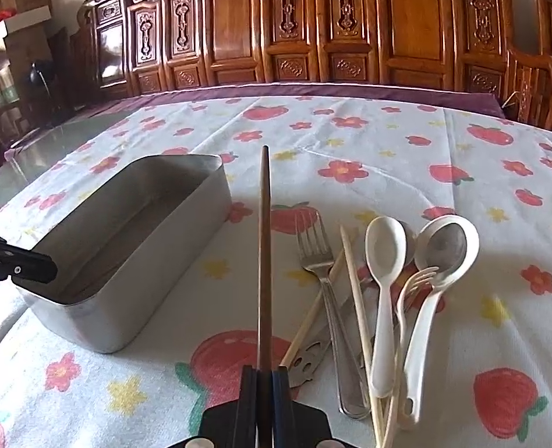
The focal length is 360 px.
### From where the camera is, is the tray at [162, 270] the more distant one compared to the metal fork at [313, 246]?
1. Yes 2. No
2. No

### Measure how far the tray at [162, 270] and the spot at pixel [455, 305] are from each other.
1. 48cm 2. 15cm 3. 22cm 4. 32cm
3. 22cm

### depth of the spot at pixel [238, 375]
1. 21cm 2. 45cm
1. 21cm

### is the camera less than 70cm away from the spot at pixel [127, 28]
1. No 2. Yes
1. No

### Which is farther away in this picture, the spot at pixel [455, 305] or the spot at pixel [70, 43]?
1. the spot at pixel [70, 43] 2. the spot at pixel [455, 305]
1. the spot at pixel [70, 43]

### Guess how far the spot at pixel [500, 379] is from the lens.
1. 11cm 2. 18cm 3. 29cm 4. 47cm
2. 18cm

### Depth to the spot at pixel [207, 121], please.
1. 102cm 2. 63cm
2. 63cm

